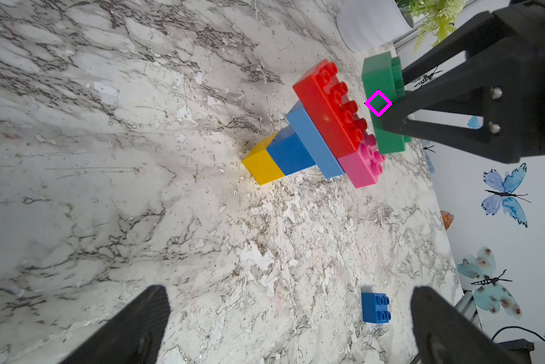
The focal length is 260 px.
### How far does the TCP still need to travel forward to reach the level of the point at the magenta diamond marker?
10.0 cm

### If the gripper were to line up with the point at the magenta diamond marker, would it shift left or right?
right

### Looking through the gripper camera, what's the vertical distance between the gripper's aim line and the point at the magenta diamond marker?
up 3.8 cm

